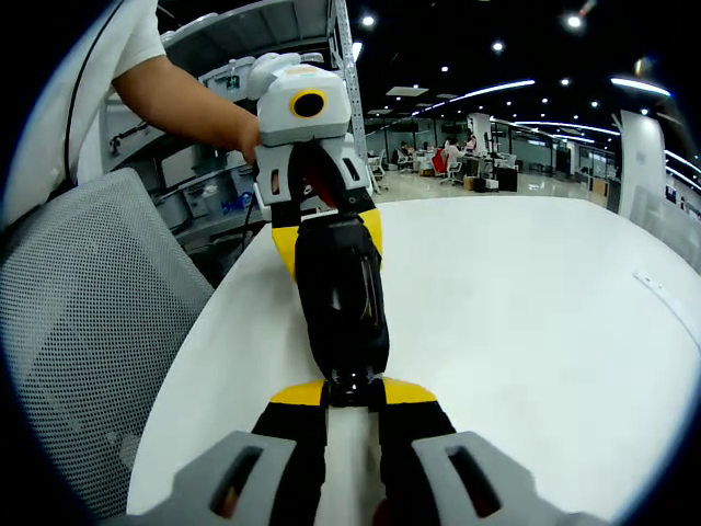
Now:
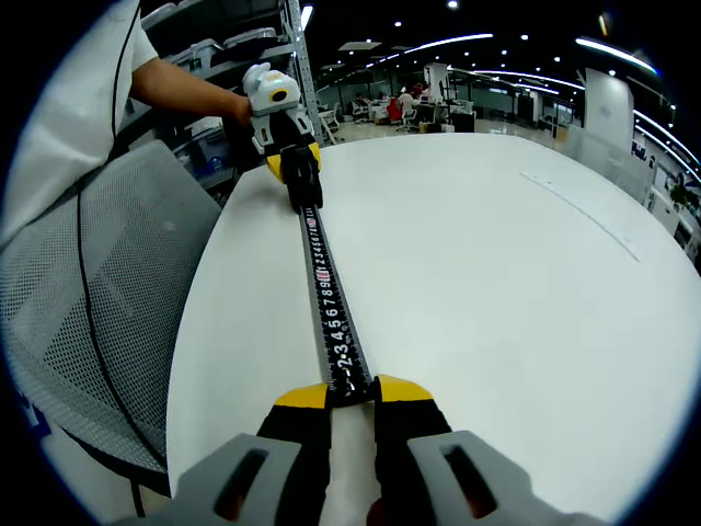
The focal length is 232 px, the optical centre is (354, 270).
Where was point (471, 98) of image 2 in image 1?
[512, 150]
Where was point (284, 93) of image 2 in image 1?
[318, 100]
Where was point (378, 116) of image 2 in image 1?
[423, 167]
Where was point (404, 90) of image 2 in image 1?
[448, 141]
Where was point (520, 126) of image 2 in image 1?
[558, 180]
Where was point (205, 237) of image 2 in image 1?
[174, 347]
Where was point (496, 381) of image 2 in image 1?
out of view
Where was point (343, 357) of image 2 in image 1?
out of view
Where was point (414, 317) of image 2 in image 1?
out of view
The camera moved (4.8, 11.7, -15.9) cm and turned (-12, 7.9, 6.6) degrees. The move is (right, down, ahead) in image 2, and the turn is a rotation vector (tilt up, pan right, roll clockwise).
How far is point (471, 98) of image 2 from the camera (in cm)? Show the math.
In image 1: (512, 150)
Lens distortion: too large to triangulate
Depth: about 399.9 cm
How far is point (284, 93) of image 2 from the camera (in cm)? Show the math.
In image 1: (318, 100)
Lens distortion: too large to triangulate
Depth: about 25.6 cm
